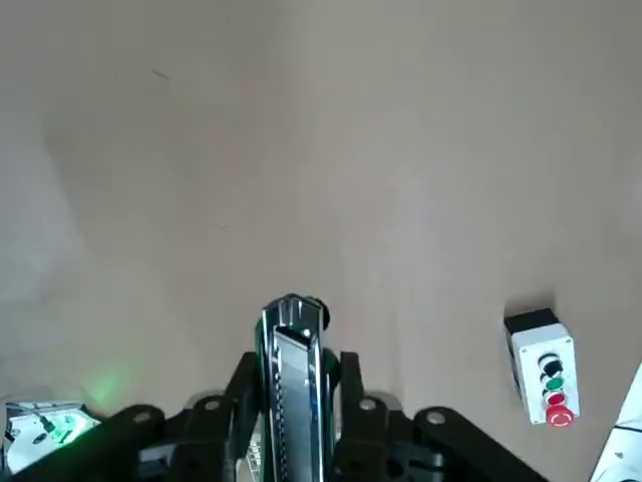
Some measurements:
Which would the camera see as farther away: the spot at x=414, y=205 or the knife @ x=291, y=387?
=> The spot at x=414, y=205
Which would the camera see as farther away: the spot at x=21, y=184 or the spot at x=118, y=454?
=> The spot at x=21, y=184
Which would the camera see as farther away: the spot at x=125, y=414 or the spot at x=292, y=271?
=> The spot at x=292, y=271
